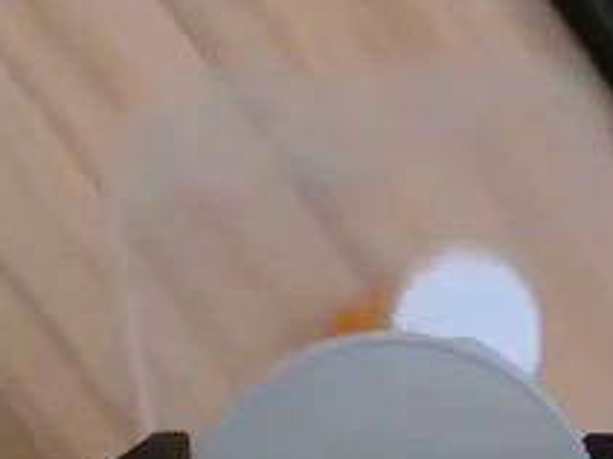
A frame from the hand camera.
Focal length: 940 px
Query: For this image, determine the depth of the spot at [1, 451]. (in cm)
Result: ~28 cm
Query: Is the spot at [65, 335] farther from the camera than the spot at [573, 91], or is it the other way around?
Result: The spot at [573, 91]
Query: Tell me if the spot at [315, 286] is farther away than the spot at [402, 341].
Result: Yes
Query: Report the depth value at the spot at [4, 137]. (in cm)
Result: ~30 cm
Query: I need the actual distance from the spot at [65, 335] to the spot at [315, 286], not the on-screen one. (in cm)
Result: ~8 cm
Query: Depth of the spot at [120, 341] from the viewer in cm?
Result: ~30 cm
Query: Taking depth into account, what's the distance between the spot at [402, 341] and the spot at [573, 91] in cm?
Result: ~29 cm
Query: I want to know how far the spot at [120, 341] is from the spot at [1, 451]. (in cm)
Result: ~5 cm
